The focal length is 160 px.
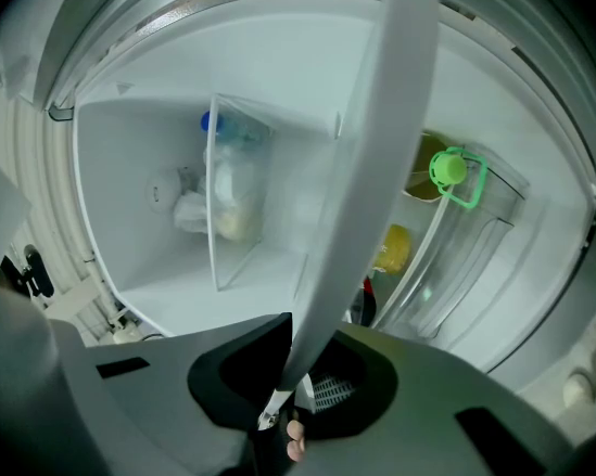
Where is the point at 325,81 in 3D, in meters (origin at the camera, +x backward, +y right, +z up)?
(-0.137, 0.030, 0.173)

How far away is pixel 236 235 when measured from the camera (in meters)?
0.439

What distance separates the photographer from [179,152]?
0.358 meters

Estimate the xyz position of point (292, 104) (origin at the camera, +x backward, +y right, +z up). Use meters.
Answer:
(-0.220, -0.009, 0.216)

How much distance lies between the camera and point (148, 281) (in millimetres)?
334

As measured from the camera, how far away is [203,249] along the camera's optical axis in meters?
0.502

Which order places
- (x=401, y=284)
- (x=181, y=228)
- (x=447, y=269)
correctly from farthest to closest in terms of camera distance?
(x=181, y=228) → (x=401, y=284) → (x=447, y=269)

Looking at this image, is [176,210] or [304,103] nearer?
[304,103]

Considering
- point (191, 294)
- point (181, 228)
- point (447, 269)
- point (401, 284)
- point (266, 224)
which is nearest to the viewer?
point (447, 269)

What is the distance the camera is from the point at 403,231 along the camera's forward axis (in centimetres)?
27.5

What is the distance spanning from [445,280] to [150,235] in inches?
25.53

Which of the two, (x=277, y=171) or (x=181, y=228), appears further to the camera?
(x=277, y=171)

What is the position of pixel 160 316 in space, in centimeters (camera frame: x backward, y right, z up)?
(-27.4, -29.5, -17.2)

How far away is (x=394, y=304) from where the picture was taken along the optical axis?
26.9 centimetres

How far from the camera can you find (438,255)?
0.203 meters

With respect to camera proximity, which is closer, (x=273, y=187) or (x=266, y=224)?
(x=273, y=187)

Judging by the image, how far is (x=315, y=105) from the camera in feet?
0.692

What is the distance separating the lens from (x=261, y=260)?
0.520 m

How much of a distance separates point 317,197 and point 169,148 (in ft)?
1.459

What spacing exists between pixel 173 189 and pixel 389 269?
0.548 metres

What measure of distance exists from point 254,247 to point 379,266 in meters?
0.420

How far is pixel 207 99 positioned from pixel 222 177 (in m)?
0.153

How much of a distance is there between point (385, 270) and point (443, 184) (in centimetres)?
19.0
